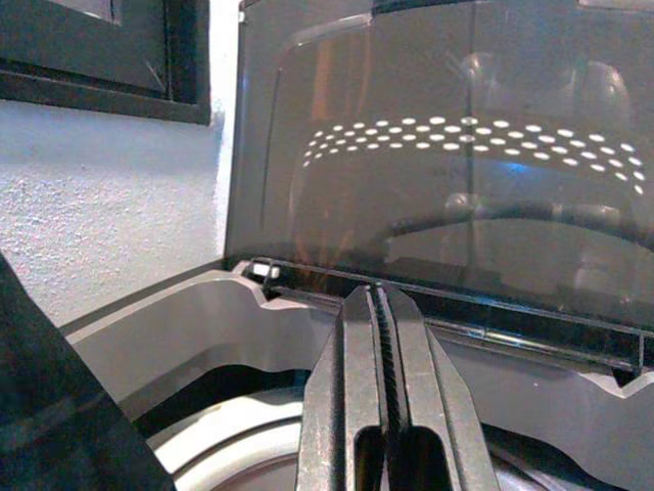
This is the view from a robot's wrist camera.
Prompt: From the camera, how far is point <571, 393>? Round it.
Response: Point <571, 393> has a depth from the camera of 29 cm.

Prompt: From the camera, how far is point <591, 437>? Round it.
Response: Point <591, 437> has a depth from the camera of 28 cm.

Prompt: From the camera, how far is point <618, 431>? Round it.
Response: Point <618, 431> has a depth from the camera of 27 cm.

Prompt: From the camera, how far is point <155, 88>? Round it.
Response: Point <155, 88> has a depth from the camera of 53 cm.

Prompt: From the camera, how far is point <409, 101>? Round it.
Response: Point <409, 101> has a depth from the camera of 35 cm.

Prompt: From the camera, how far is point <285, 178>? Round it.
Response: Point <285, 178> has a depth from the camera of 41 cm.

